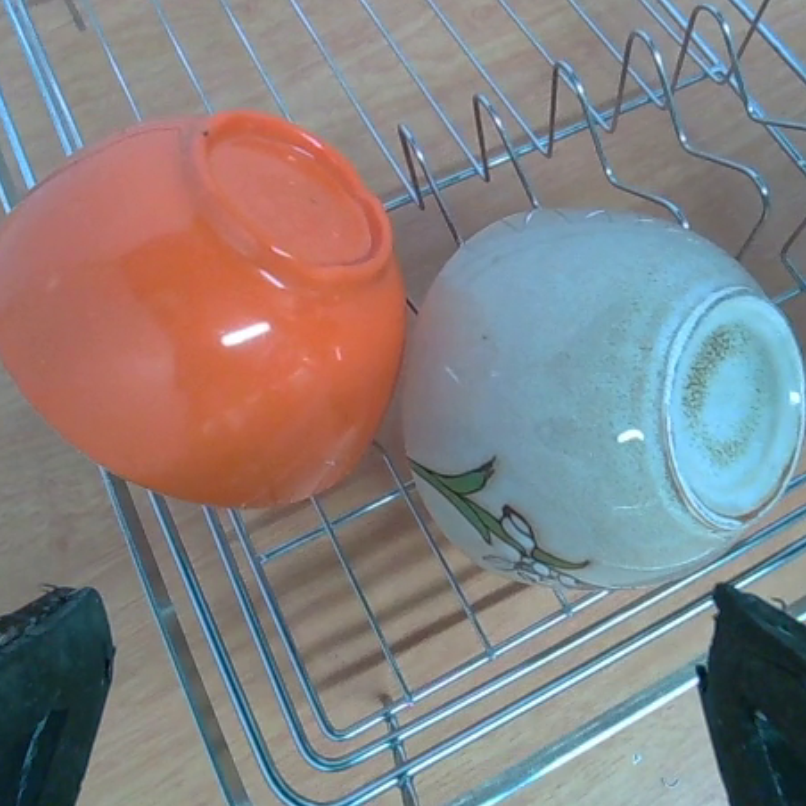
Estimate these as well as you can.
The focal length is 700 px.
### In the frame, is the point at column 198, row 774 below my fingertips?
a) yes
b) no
a) yes

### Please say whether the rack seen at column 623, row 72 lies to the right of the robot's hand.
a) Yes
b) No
a) Yes

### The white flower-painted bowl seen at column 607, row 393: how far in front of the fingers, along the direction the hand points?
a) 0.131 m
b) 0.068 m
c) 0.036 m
b) 0.068 m

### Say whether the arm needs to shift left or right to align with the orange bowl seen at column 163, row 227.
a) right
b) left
b) left

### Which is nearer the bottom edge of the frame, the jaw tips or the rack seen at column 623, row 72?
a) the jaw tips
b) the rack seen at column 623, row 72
a) the jaw tips

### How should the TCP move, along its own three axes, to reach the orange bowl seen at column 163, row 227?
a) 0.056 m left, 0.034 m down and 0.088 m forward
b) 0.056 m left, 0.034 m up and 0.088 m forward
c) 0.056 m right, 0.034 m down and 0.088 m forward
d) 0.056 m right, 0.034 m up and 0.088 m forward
b) 0.056 m left, 0.034 m up and 0.088 m forward

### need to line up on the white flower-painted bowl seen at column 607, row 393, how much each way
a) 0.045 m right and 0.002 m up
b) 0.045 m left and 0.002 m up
a) 0.045 m right and 0.002 m up

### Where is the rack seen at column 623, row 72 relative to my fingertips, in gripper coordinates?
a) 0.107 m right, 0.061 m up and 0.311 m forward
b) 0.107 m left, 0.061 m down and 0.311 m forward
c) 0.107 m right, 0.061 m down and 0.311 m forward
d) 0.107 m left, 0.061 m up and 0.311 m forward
a) 0.107 m right, 0.061 m up and 0.311 m forward

